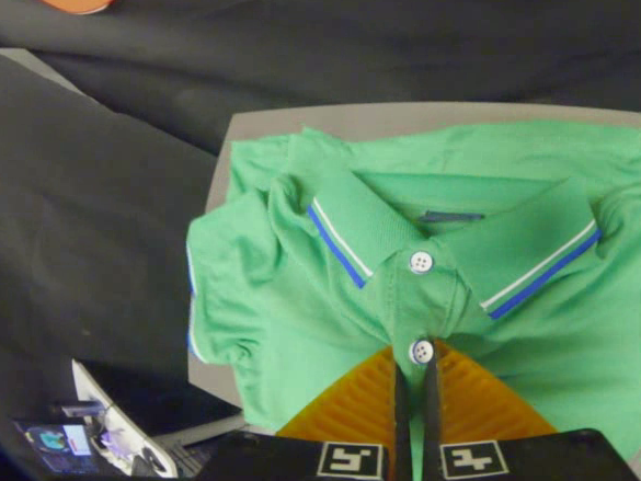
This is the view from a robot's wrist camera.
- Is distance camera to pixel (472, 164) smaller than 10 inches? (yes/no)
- Yes
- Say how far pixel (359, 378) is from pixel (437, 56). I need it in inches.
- 28.1 inches
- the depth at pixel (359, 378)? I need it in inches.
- 4.7 inches
